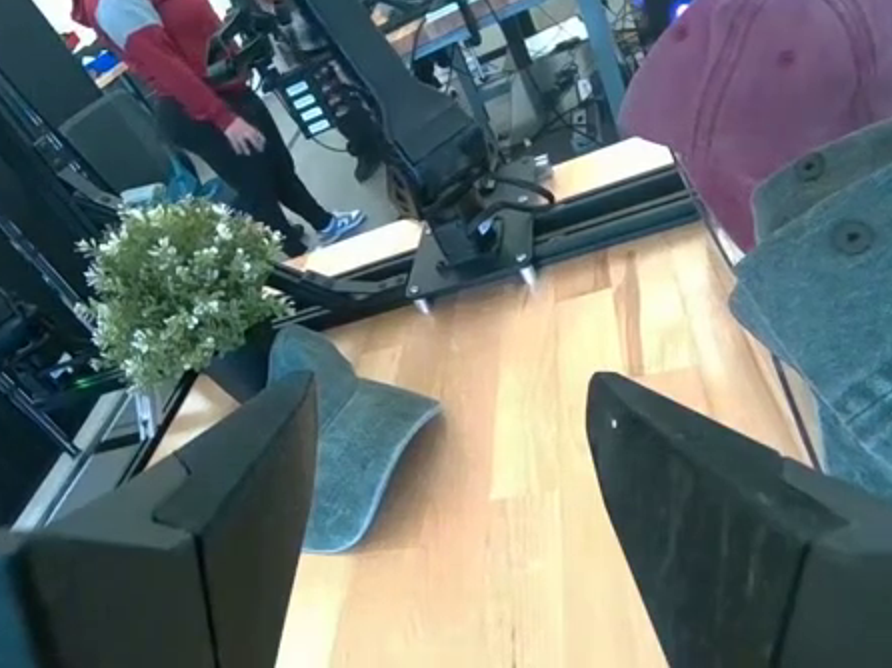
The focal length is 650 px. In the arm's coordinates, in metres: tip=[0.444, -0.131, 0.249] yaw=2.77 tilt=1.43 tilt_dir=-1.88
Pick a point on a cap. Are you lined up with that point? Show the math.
Cap: at (375, 415)
Going straight down, the gripper lands: below the picture
Gap right in the picture ≈ -0.112 m
Gap up in the picture ≈ 0.287 m
Picture right, in the arm's axes = (cos(yaw), sin(yaw)) = (cos(2.77), sin(2.77)) = (-0.932, 0.363)
Picture up, in the arm's axes = (-sin(yaw), cos(yaw)) = (-0.363, -0.932)
Move = gap right * picture right + gap up * picture up = -0.112 * (-0.932, 0.363) + 0.287 * (-0.363, -0.932) = (0.000, -0.308) m
New position = tip + move = (0.444, -0.131) + (0.000, -0.308) = (0.444, -0.439) m
Length of the move = sqrt(0.000^2 + (-0.308)^2) = 0.308 m
Lined up (within 0.02 m)? 0.308 >= 0.02, so no
